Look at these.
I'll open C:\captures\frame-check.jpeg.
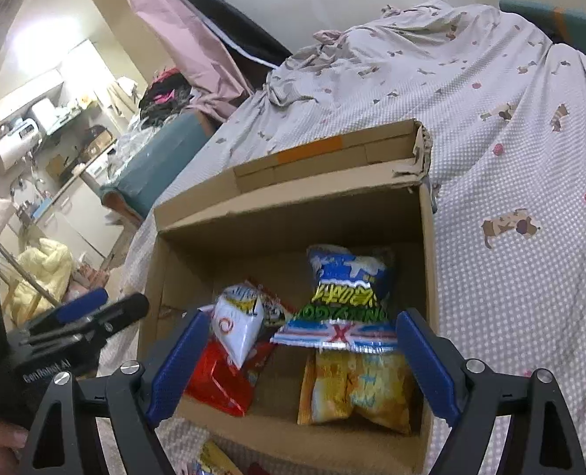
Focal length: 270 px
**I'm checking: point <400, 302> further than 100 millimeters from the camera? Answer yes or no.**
yes

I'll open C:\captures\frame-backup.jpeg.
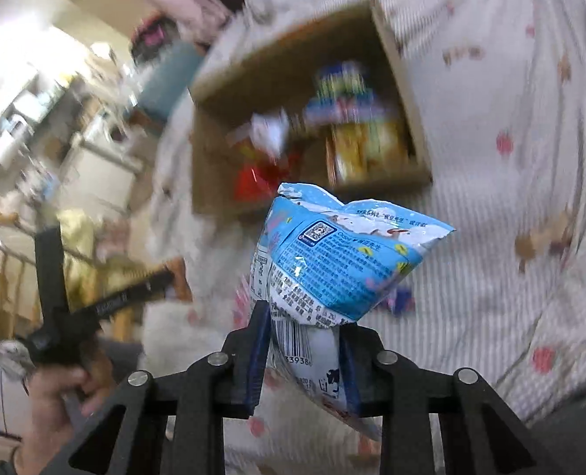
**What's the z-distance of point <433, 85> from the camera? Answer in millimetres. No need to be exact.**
284 millimeters

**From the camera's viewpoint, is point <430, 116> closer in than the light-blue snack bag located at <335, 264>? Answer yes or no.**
no

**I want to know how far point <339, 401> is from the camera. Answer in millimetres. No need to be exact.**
90 millimeters

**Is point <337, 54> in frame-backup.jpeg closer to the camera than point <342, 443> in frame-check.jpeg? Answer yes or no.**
no

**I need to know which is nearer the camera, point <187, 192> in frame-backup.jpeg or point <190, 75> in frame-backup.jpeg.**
point <187, 192> in frame-backup.jpeg

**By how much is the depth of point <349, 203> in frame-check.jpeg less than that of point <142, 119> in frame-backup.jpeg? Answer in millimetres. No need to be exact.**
353 millimeters

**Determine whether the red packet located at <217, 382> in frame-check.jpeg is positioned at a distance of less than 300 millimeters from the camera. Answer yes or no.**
yes

